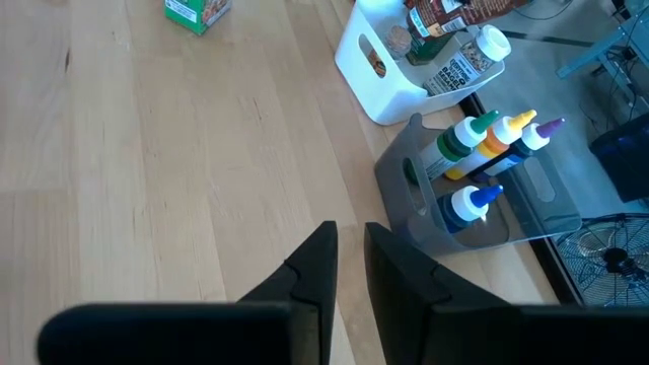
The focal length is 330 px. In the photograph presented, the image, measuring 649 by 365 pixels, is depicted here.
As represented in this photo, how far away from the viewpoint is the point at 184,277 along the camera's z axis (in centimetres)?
25.8

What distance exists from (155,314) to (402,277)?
50 mm

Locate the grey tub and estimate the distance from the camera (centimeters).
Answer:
[438,235], 28.8 centimeters

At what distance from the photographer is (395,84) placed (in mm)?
351

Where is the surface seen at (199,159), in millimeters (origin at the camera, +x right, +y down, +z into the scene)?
(-113, -19, 303)

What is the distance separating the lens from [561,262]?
1.336 ft

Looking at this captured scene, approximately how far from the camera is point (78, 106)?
11.10 inches

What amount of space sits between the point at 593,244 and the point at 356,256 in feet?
5.399

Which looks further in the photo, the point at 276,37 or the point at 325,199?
the point at 276,37

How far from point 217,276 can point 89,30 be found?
267 millimetres

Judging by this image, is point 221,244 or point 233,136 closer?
point 221,244

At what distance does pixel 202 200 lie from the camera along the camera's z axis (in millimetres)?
289

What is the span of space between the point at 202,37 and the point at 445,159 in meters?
0.297

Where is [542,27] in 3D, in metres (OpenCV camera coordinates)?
(1.961, -1.364, 2.922)

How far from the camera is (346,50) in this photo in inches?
15.80

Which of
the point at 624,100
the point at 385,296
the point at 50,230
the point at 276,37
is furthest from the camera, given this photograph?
the point at 624,100

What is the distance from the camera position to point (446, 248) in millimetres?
294

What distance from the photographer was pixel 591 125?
2475 mm
